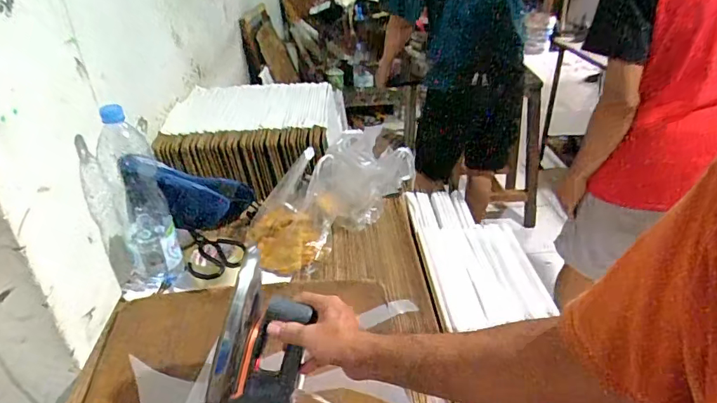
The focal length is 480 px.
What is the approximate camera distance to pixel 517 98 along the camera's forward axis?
2.45 meters

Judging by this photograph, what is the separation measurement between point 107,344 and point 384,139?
5.910 feet

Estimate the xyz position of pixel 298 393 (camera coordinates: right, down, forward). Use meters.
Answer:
(-0.079, 0.254, 0.631)

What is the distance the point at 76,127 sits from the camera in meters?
0.75

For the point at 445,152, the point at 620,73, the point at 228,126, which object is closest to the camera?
the point at 620,73

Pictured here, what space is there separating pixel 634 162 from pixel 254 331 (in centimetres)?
107.0

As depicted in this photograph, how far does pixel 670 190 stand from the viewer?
123.8cm

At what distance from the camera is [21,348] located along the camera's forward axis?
688 millimetres

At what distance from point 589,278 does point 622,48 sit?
623 mm

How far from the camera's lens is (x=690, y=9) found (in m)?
1.07

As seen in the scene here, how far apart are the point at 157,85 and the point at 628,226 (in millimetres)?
1546

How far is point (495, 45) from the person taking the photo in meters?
2.11

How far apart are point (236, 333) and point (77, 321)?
26.6 centimetres

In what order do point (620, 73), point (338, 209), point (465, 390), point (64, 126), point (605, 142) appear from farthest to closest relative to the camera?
point (605, 142), point (620, 73), point (338, 209), point (64, 126), point (465, 390)

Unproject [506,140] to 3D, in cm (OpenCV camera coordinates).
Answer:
(84.6, -34.8, 275.3)

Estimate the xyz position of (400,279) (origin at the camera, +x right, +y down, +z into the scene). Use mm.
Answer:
(76, 144, 877)

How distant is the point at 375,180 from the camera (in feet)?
3.15

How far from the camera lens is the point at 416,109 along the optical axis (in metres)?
2.42

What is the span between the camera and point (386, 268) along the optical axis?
91.3 cm

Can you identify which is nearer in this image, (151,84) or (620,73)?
(620,73)

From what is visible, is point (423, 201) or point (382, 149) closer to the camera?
point (423, 201)

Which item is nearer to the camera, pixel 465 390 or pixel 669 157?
pixel 465 390

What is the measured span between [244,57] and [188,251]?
2.08 m
